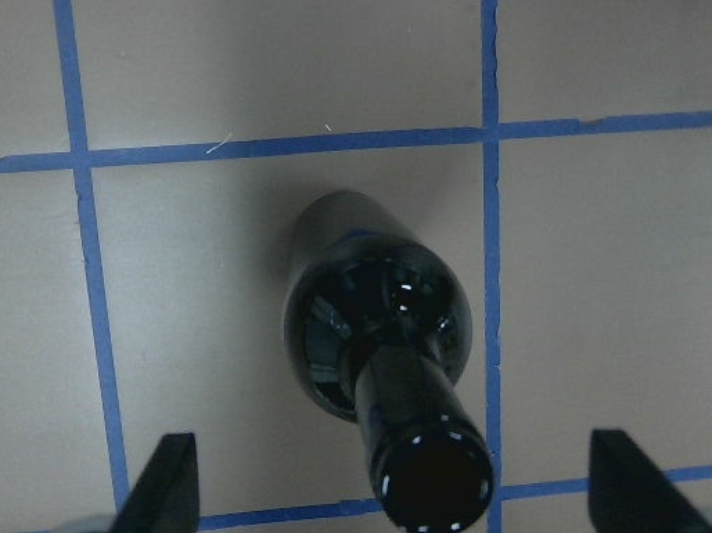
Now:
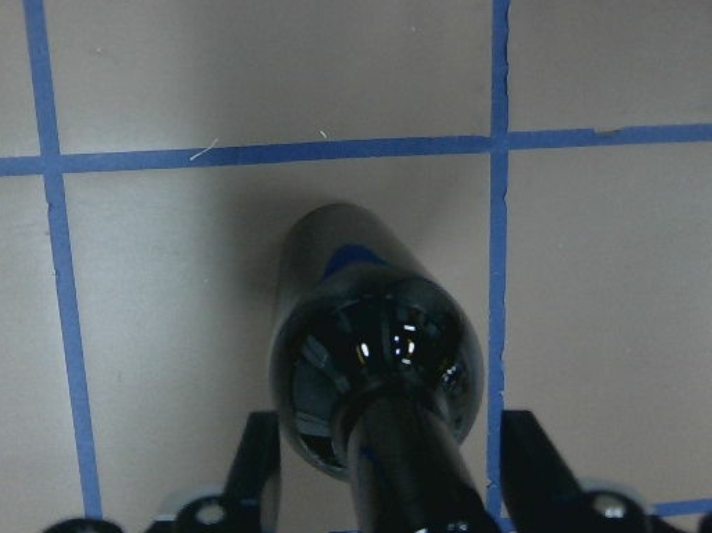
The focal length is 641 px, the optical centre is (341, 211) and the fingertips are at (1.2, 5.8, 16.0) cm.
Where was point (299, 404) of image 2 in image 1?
[312, 357]
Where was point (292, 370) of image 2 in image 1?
[304, 328]
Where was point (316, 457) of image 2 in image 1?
[329, 401]
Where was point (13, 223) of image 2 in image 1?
[45, 214]
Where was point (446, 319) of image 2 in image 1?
[440, 281]
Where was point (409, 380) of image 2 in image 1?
[406, 325]
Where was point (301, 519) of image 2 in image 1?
[312, 488]
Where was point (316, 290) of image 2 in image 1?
[323, 255]
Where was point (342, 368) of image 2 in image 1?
[346, 319]
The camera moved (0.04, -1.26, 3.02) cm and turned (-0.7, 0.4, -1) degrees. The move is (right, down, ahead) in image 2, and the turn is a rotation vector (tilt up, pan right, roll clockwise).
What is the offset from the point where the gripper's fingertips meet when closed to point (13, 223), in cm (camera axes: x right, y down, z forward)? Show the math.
In image 1: (45, 214)
Lens distortion: small
Corrected for the turn = (45, 214) rotated by (0.7, -0.4, 1) degrees = (40, 201)
Disparity in x = 40 − 13 = 27 px
Pixels from centre = 40 − 341 = -301 px
Depth = (focal length × move right − pixels from centre × move ahead) ÷ disparity = (641 × 0.04 − (-301) × 3.02) ÷ 27 = (25.64 − (-909.02)) ÷ 27 = 934.66 ÷ 27 = 34.6 cm
Right of the camera = (x − centre x) × depth ÷ focal length = (13 − 341) × 34.6 ÷ 641 = -17.7 cm
Down from the camera = (y − centre y) × depth ÷ focal length = (223 − 211) × 34.6 ÷ 641 = 0.6 cm
Offset = (right, down, depth) − fingertips = (-17.7, 0.6, 34.6) − (1.2, 5.8, 16.0) = (-18.9, -5.2, 18.6) cm
Is that point where the fingertips would close? no
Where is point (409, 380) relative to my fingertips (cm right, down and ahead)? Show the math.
In image 1: (406, 325)
Lens distortion: small
Corrected for the turn = (406, 325) rotated by (0.7, -0.4, 1) degrees = (399, 318)
Disparity in y = 318 − 380 = -62 px
Pixels from centre = 318 − 211 = 107 px
Depth = (focal length × move down − pixels from centre × move ahead) ÷ disparity = (641 × (-1.26) − 107 × 3.02) ÷ (-62) = (-807.66 − 323.14) ÷ (-62) = -1130.8 ÷ (-62) = 18.2 cm
Right of the camera = (x − centre x) × depth ÷ focal length = (409 − 341) × 18.2 ÷ 641 = 1.9 cm
Down from the camera = (y − centre y) × depth ÷ focal length = (380 − 211) × 18.2 ÷ 641 = 4.8 cm
Offset = (right, down, depth) − fingertips = (1.9, 4.8, 18.2) − (1.2, 5.8, 16.0) = (0.7, -1.0, 2.2) cm
Is that point where the fingertips would close? no
